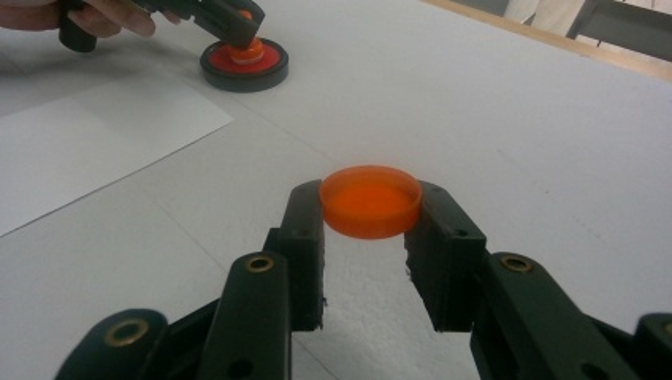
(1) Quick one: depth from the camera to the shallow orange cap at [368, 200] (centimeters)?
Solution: approx. 10.0 centimeters
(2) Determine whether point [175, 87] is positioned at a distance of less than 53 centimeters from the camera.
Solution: yes
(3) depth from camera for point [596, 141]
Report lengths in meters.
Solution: approx. 0.246 meters
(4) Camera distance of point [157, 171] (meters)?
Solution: approx. 0.198 meters
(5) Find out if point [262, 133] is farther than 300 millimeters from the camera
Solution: no
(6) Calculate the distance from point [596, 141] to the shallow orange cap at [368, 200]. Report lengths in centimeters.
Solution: approx. 23.3 centimeters
